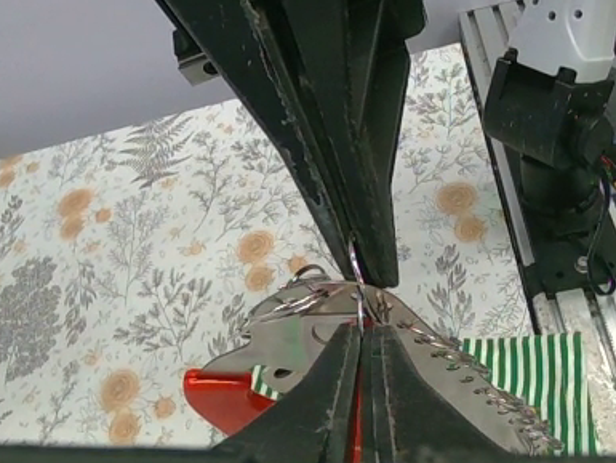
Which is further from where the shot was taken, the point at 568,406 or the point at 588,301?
the point at 588,301

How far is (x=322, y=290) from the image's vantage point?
15.8cm

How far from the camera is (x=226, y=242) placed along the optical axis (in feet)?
2.114

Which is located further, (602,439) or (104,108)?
(104,108)

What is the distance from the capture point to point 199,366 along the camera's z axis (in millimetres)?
561

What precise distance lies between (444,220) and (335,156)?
1.447 feet

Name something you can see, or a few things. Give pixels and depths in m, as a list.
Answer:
- red tag (213, 398): 0.192 m

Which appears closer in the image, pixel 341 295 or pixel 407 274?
pixel 341 295

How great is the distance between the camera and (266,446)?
0.077 metres

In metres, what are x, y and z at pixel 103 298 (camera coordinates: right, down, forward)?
(-0.206, 0.069, 0.651)

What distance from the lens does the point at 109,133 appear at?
32.94 inches

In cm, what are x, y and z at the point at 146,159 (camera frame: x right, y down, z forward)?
(-19.2, -8.6, 77.6)

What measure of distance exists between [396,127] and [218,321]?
0.433 m

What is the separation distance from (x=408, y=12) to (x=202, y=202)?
1.737ft

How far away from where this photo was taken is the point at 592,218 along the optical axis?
19.84 inches

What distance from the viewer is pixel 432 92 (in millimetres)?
689

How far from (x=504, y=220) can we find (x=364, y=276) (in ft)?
1.394

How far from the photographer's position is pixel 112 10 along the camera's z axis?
30.45 inches
